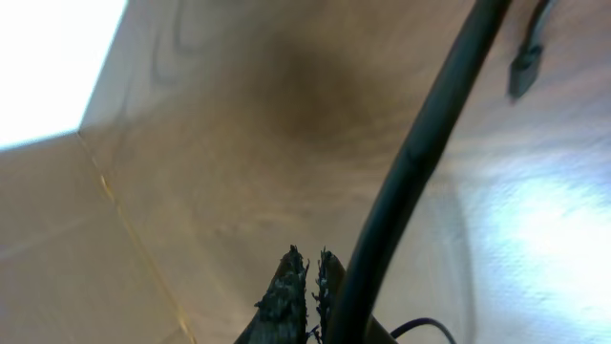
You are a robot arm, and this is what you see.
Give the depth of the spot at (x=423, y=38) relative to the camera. 20.5 cm
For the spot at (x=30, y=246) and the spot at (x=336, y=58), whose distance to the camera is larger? The spot at (x=30, y=246)
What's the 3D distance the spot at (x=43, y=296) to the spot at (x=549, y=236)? 93.6 cm
